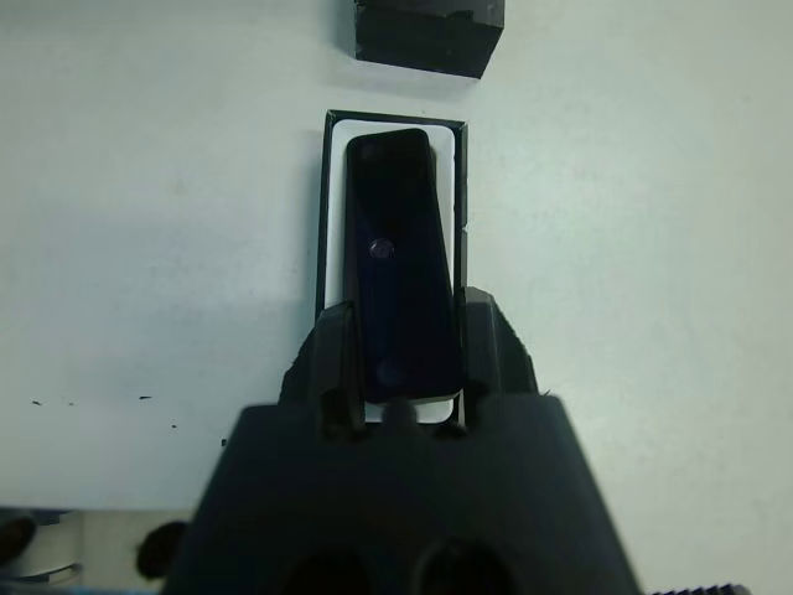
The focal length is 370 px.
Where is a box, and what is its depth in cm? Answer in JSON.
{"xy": [441, 36], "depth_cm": 13.3}
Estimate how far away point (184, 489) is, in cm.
12.8
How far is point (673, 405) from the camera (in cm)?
14.7
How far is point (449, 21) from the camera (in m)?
0.13
